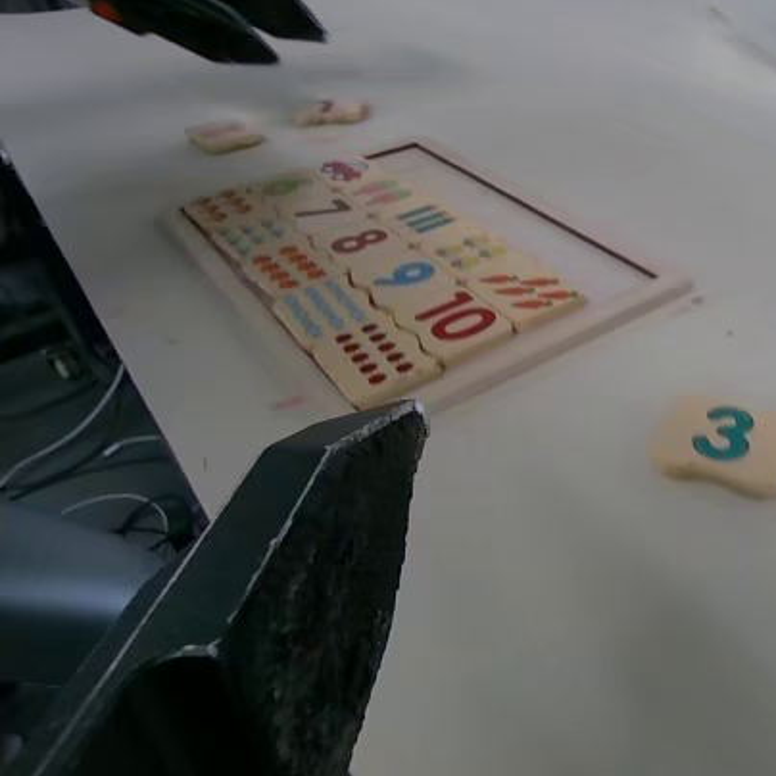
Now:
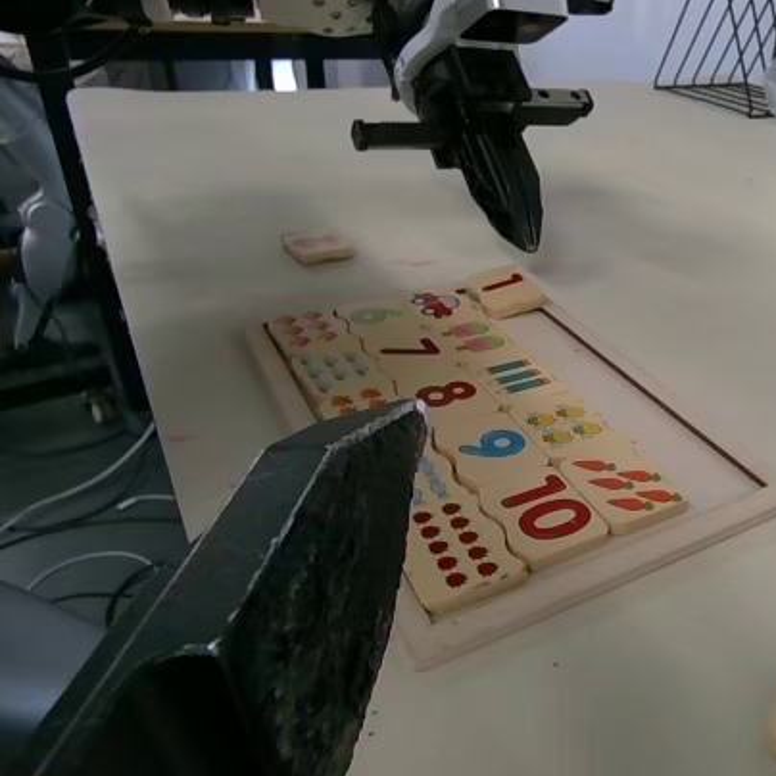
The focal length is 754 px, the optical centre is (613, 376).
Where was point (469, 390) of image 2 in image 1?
[381, 236]
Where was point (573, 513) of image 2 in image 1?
[480, 318]
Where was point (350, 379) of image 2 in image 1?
[268, 241]
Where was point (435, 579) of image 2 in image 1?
[358, 381]
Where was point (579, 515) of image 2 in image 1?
[485, 319]
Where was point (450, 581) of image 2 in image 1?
[372, 380]
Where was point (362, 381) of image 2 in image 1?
[279, 241]
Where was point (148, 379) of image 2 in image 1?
[78, 269]
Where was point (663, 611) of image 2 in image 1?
[563, 382]
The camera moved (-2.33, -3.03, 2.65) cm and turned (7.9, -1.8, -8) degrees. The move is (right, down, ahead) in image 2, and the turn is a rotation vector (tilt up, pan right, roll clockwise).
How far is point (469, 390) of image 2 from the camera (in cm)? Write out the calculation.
Match in image 1: (381, 236)
Lens distortion: small
Without the rotation = (381, 236) rotated by (-7.9, 1.8, 8) degrees = (425, 314)
Disparity in y = 314 − 390 = -76 px
Pixels from centre = 314 − 376 = -62 px
Depth = (focal length × move down − pixels from centre × move ahead) ÷ disparity = (754 × (-3.03) − (-62) × 2.65) ÷ (-76) = (-2284.62 − (-164.3)) ÷ (-76) = -2120.32 ÷ (-76) = 27.9 cm
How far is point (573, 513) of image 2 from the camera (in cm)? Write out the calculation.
Match in image 1: (480, 318)
Lens distortion: small
Without the rotation = (480, 318) rotated by (-7.9, 1.8, 8) degrees = (507, 406)
Disparity in y = 406 − 513 = -107 px
Pixels from centre = 406 − 376 = 30 px
Depth = (focal length × move down − pixels from centre × move ahead) ÷ disparity = (754 × (-3.03) − 30 × 2.65) ÷ (-107) = (-2284.62 − 79.5) ÷ (-107) = -2364.12 ÷ (-107) = 22.1 cm
